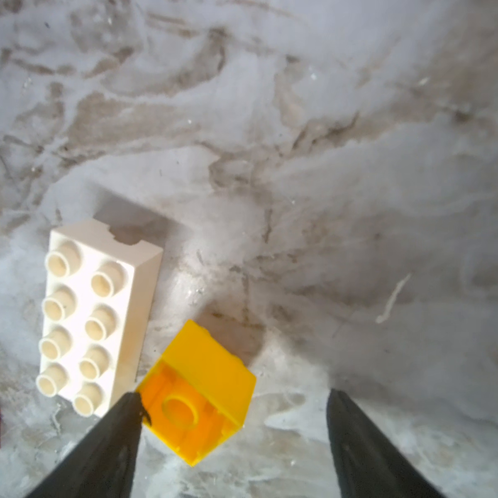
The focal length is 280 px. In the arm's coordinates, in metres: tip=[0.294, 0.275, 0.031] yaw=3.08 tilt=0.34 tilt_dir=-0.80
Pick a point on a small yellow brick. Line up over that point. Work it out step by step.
Small yellow brick: pixel (205, 374)
Where the gripper would land: (237, 406)
Offset right in the image ~ -0.011 m
Offset up in the image ~ 0.011 m
Image right, in the arm's axes = (cos(yaw), sin(yaw)) = (cos(3.08), sin(3.08)) = (-0.998, 0.062)
Image up, in the arm's axes = (-sin(yaw), cos(yaw)) = (-0.062, -0.998)
Move = offset right * image right + offset up * image up = -0.011 * (-0.998, 0.062) + 0.011 * (-0.062, -0.998) = (0.010, -0.012) m
Goal = tip + move = (0.294, 0.275) + (0.010, -0.012) = (0.304, 0.263) m
Length of the move = sqrt(0.010**2 + (-0.012)**2) = 0.016 m
Lined up to begin with (within 0.02 m)? 0.016 < 0.02, so yes
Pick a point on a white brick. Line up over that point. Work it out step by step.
White brick: pixel (93, 318)
Where the gripper would land: (237, 406)
Offset right in the image ~ -0.046 m
Offset up in the image ~ 0.029 m
Image right, in the arm's axes = (cos(yaw), sin(yaw)) = (cos(3.08), sin(3.08)) = (-0.998, 0.062)
Image up, in the arm's axes = (-sin(yaw), cos(yaw)) = (-0.062, -0.998)
Move = offset right * image right + offset up * image up = -0.046 * (-0.998, 0.062) + 0.029 * (-0.062, -0.998) = (0.044, -0.032) m
Goal = tip + move = (0.294, 0.275) + (0.044, -0.032) = (0.338, 0.243) m
Length of the move = sqrt(0.044**2 + (-0.032)**2) = 0.054 m
Lined up to begin with (within 0.02 m)? 0.054 >= 0.02, so no
